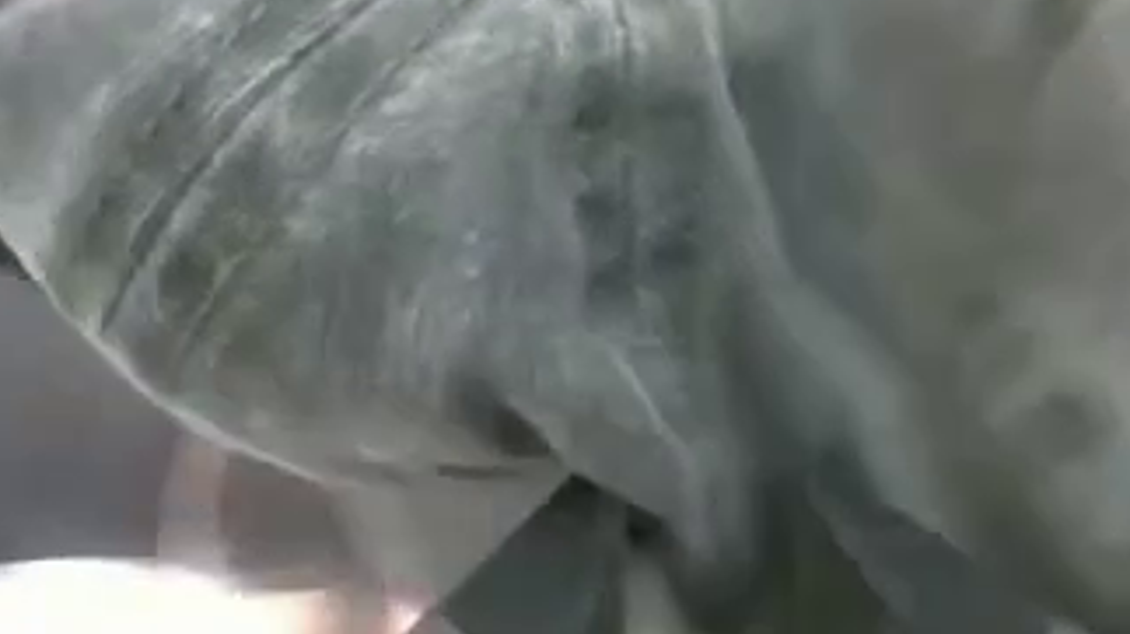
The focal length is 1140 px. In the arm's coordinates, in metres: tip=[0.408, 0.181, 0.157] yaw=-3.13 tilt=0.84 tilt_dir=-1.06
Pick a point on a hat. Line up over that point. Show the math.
Hat: pixel (701, 534)
Spot straight below the gripper: (708, 538)
Gap right in the image ≈ 0.003 m
Gap up in the image ≈ -0.001 m
Image right, in the arm's axes = (cos(yaw), sin(yaw)) = (cos(-3.13), sin(-3.13)) = (-1.000, -0.012)
Image up, in the arm's axes = (-sin(yaw), cos(yaw)) = (0.012, -1.000)
Move = gap right × image right + gap up × image up = 0.003 × (-1.000, -0.012) + (-0.001) × (0.012, -1.000) = (-0.003, 0.001) m
Target = tip + move = (0.408, 0.181) + (-0.003, 0.001) = (0.405, 0.182) m
Length of the move = √((-0.003)² + 0.001²) = 0.003 m
Lined up already (within 0.02 m)? 0.003 < 0.02, so yes
